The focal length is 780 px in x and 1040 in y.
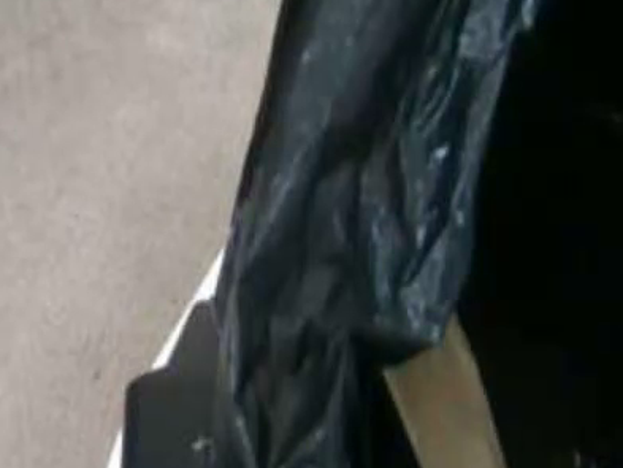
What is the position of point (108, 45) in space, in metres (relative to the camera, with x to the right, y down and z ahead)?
(-0.141, -0.099, 0.542)

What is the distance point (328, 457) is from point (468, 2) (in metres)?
0.050

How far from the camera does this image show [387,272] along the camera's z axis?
0.356 feet

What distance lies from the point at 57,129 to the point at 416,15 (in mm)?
431

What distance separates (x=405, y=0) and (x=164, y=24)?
1.511 ft

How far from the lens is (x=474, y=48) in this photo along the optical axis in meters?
0.113

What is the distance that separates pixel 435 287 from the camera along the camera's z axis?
0.353 ft

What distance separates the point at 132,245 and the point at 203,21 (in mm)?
146

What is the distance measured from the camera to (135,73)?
533 mm

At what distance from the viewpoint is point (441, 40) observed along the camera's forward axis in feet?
0.380

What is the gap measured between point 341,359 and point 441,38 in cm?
3.6

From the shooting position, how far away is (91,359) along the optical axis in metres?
0.438

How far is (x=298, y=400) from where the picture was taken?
104 mm

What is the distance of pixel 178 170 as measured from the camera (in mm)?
502

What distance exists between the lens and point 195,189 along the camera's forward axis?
0.496 m

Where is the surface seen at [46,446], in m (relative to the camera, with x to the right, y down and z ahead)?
(-0.146, 0.088, 0.410)

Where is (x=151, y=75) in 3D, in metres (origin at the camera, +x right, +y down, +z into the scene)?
(-0.109, -0.081, 0.534)
